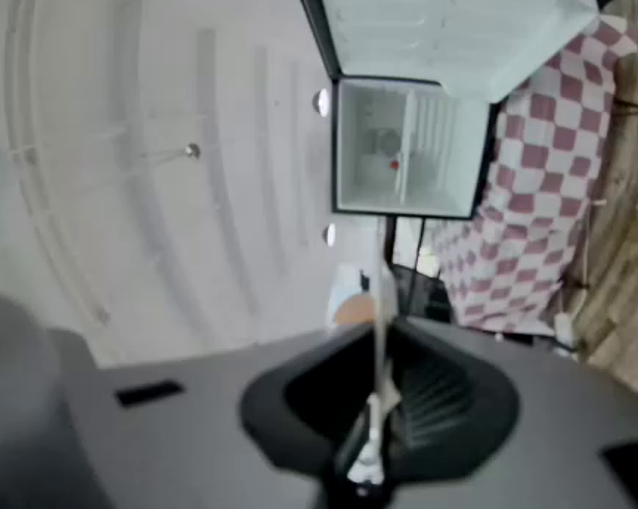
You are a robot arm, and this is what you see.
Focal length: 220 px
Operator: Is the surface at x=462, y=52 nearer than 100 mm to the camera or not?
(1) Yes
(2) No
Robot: (2) No
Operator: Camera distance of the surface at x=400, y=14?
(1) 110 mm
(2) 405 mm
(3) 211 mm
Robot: (3) 211 mm
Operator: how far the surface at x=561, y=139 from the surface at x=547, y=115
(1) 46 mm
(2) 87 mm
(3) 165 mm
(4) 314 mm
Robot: (2) 87 mm
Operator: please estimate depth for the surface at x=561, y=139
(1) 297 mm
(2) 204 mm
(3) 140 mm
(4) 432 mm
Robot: (1) 297 mm
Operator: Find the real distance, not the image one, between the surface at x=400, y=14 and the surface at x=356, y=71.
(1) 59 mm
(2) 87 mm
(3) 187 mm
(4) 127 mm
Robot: (3) 187 mm
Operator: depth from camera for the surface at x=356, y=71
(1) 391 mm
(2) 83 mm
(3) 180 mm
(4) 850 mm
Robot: (1) 391 mm
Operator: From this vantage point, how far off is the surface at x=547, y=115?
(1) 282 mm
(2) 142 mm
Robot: (1) 282 mm
